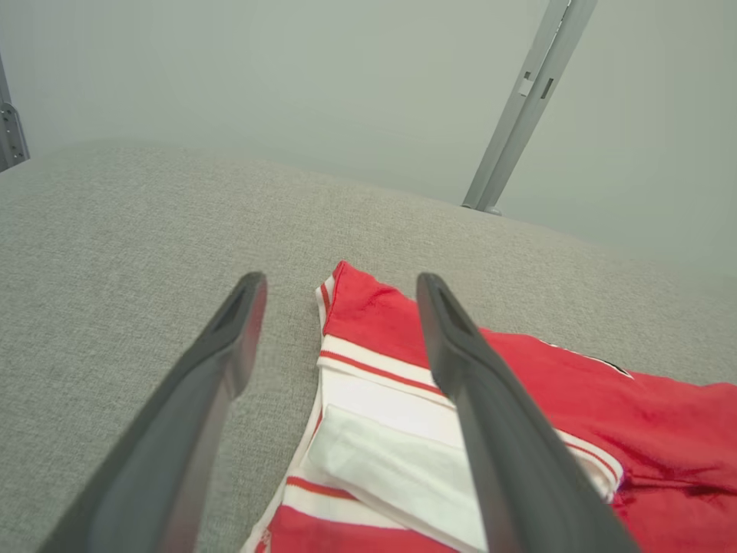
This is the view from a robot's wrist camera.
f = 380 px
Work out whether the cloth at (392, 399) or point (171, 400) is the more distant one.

cloth at (392, 399)

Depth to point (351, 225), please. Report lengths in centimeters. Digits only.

34.9

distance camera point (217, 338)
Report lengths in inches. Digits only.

3.1

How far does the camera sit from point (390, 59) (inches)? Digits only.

25.1

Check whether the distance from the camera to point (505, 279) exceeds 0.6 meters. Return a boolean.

False

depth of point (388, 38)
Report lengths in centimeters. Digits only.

61.9

